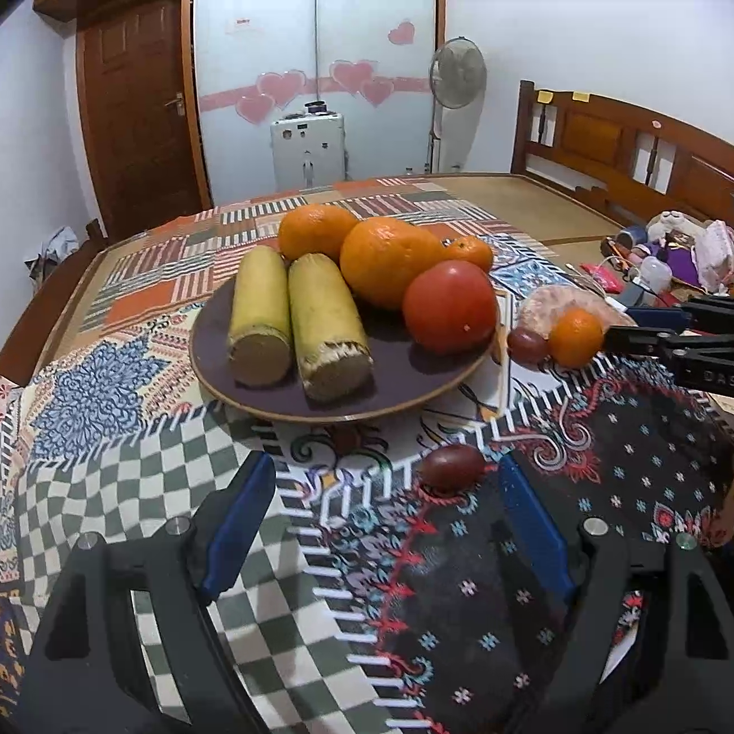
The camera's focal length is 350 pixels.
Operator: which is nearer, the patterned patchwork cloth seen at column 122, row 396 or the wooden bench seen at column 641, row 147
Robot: the patterned patchwork cloth
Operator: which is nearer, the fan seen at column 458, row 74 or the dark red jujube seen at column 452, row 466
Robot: the dark red jujube
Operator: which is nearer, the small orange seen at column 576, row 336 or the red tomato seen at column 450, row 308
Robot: the red tomato
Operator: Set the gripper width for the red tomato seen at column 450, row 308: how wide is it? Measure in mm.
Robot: 47 mm
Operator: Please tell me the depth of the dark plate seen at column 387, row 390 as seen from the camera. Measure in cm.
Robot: 17.0 cm
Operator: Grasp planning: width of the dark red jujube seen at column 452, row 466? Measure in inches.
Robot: 1.1 in
